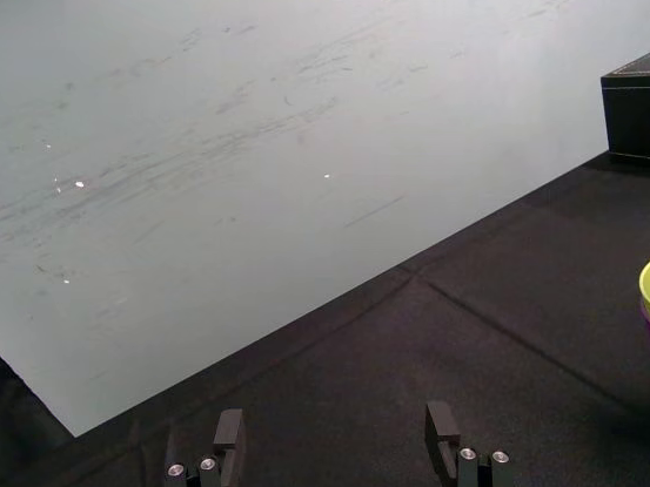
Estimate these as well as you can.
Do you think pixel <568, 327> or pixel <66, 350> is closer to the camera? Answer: pixel <568, 327>
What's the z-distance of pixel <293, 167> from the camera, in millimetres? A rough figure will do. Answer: 707mm
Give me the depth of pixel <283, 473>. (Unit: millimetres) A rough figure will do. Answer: 361mm
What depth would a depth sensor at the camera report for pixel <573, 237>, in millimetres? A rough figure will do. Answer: 441mm
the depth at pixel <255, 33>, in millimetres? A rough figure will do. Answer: 639mm
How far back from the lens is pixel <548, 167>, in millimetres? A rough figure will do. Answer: 884mm
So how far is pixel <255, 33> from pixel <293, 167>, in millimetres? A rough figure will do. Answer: 193mm
